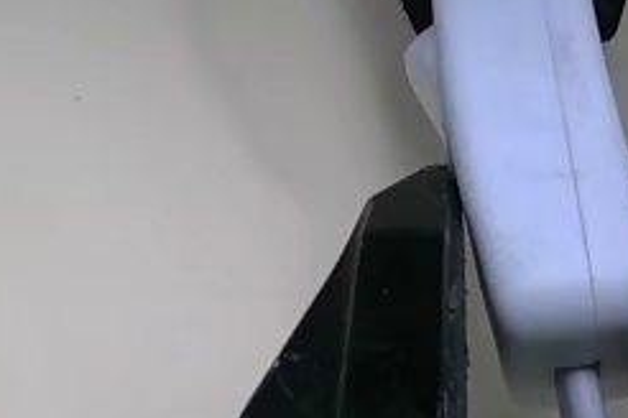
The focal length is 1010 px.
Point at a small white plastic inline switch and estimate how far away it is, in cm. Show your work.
Position in the image: (504, 70)
Edge pixels: (446, 131), (610, 94)
Apparent size = √((610 − 446)² + (131 − 94)²) = 168 px
Actual size ≈ 1.5 cm
Distance from the camera = focal length × actual size ÷ apparent size = 1010 × 1.5 ÷ 168 = 9.0 cm
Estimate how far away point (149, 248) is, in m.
0.15
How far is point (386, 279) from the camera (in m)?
0.07
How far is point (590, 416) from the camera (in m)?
0.08
